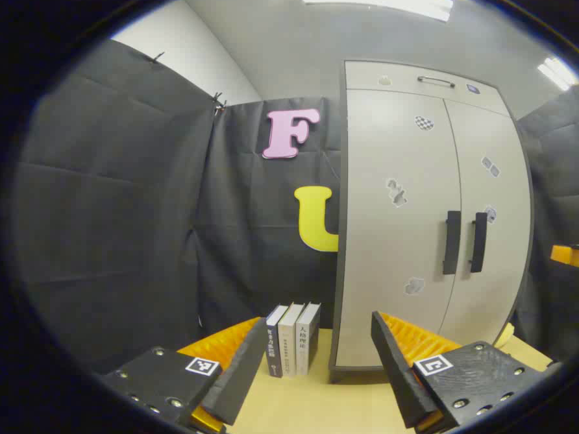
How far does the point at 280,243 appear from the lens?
40.38 inches

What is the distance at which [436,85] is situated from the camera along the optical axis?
1.204 feet

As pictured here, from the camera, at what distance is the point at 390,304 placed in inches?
15.96

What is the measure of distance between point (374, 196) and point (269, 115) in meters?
0.990

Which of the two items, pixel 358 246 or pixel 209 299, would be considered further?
pixel 209 299

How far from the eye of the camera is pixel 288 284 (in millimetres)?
1002

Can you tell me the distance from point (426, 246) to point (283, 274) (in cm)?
74.9

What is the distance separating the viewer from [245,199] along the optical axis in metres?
1.075

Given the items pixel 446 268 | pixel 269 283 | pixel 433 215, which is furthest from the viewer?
pixel 269 283

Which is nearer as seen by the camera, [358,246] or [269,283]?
[358,246]

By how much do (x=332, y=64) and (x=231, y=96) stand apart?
110.9 centimetres

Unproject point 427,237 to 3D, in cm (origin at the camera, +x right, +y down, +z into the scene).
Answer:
(30.7, 5.4, 38.9)

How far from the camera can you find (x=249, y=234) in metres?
1.051

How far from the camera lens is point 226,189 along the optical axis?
108.7 centimetres

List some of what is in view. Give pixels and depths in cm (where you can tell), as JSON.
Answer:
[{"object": "table", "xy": [320, 409]}, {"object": "metal handle", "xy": [435, 80], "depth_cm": 36.9}, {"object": "tall pale double-door shoe cabinet", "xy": [424, 227], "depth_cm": 39.3}]

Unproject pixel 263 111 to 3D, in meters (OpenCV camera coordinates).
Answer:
(-0.186, -0.738, 1.137)

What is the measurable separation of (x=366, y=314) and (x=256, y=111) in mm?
1310

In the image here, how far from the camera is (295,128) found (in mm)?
1086
